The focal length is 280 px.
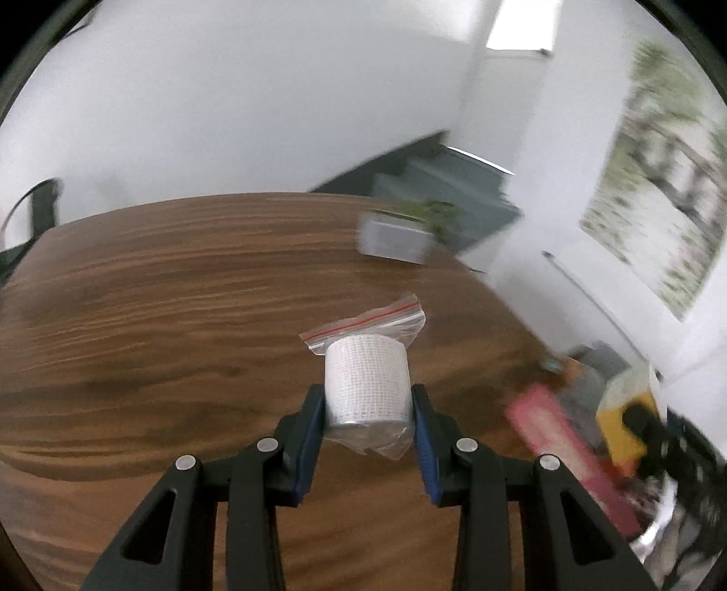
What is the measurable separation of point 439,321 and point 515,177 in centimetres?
138.4

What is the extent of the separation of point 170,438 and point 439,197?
1.707 meters

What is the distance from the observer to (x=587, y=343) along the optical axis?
3.150ft

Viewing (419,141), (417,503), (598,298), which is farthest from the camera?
(419,141)

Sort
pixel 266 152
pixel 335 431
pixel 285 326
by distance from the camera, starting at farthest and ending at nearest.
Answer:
pixel 266 152 → pixel 285 326 → pixel 335 431

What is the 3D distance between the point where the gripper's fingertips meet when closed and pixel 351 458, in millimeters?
108

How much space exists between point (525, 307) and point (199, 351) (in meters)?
1.444

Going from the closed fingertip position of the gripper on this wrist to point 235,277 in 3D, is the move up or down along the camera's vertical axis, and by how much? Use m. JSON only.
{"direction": "up", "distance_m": 0.091}

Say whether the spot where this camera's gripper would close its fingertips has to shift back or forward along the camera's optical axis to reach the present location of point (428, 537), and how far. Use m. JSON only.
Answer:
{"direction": "forward", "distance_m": 0.033}

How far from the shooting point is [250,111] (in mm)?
1194

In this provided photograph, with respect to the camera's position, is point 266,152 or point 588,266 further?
point 266,152

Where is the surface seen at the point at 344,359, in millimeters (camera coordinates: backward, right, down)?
(-116, -10, 16)

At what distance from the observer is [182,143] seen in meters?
1.149

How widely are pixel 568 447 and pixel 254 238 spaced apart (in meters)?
0.519

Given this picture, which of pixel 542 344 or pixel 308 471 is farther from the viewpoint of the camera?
pixel 542 344

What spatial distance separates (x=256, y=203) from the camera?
0.538 metres

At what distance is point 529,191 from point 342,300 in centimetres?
136.4

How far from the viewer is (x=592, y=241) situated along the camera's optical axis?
2.923 ft

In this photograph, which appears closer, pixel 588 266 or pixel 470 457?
pixel 470 457

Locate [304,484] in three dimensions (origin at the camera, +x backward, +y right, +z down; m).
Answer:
(-0.071, -0.018, 0.048)

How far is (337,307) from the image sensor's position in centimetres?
34.2

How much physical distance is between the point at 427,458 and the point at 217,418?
0.192 metres

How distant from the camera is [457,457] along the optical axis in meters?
0.073

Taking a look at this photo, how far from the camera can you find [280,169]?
5.066ft

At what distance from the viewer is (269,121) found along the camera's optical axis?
4.225ft

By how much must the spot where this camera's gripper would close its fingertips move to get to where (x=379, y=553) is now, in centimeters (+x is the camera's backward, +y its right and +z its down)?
(-1.9, 0.8, 13.2)

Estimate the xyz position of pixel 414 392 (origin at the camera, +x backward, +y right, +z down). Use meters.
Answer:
(-0.114, 0.020, 0.030)
